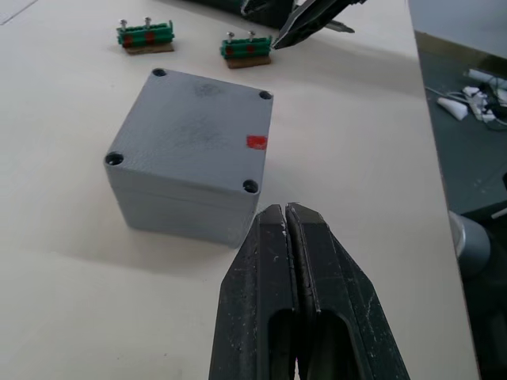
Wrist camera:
Operator: What's the range from the camera to the box near x=189, y=150? [m] Roughly is fine.
Robot: 0.15
Operator: Planning a pinch grasp: is the box near x=189, y=150 narrower than the 0.03 m finger gap? Reply YES or NO.
Robot: NO
